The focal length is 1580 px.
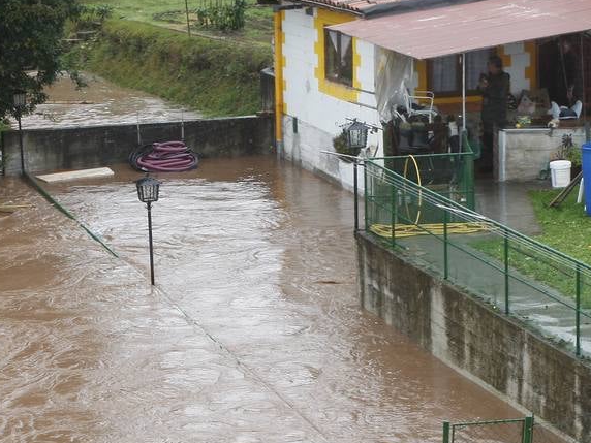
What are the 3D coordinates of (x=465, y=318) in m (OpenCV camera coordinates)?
(1.87, 1.07, 17.41)

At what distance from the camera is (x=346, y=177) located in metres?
27.0

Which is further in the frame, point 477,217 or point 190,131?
point 190,131

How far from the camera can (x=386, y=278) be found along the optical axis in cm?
1961

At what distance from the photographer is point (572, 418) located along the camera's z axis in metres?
15.2

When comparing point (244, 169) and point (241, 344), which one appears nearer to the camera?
point (241, 344)

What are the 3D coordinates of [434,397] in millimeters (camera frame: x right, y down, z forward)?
(1509, 1909, 17185)

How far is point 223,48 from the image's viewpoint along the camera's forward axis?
36.4m

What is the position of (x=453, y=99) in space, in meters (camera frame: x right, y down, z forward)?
(2.57, -1.99, 25.82)

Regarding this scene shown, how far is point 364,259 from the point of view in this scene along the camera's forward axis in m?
20.3

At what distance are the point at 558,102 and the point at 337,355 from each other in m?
8.61

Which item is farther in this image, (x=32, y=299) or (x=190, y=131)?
(x=190, y=131)

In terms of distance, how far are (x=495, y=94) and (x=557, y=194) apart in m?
2.63

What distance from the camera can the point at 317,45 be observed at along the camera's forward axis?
28112 millimetres

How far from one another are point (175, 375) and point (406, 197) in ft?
12.1

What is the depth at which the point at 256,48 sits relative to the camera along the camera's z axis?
3596cm

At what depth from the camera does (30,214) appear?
26.8 m

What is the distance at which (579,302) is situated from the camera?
15113mm

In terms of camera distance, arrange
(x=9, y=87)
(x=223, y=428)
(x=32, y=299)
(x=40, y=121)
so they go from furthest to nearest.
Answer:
(x=40, y=121) → (x=9, y=87) → (x=32, y=299) → (x=223, y=428)

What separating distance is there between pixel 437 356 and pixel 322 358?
1350 mm

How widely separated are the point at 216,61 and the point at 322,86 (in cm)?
879

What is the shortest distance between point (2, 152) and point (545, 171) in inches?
455

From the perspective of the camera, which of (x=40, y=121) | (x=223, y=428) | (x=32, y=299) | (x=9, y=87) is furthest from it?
(x=40, y=121)
